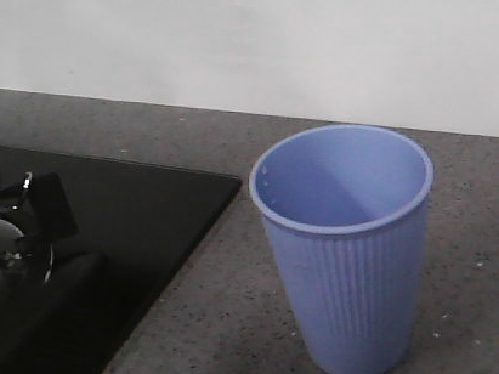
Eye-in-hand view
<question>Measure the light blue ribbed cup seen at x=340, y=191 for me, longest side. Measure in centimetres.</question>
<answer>Looks like 12.1 cm.</answer>
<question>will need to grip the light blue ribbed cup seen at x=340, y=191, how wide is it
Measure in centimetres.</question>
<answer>It's about 6.9 cm across.</answer>
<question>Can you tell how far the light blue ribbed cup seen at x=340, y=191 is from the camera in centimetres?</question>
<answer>Close to 31.0 cm.</answer>
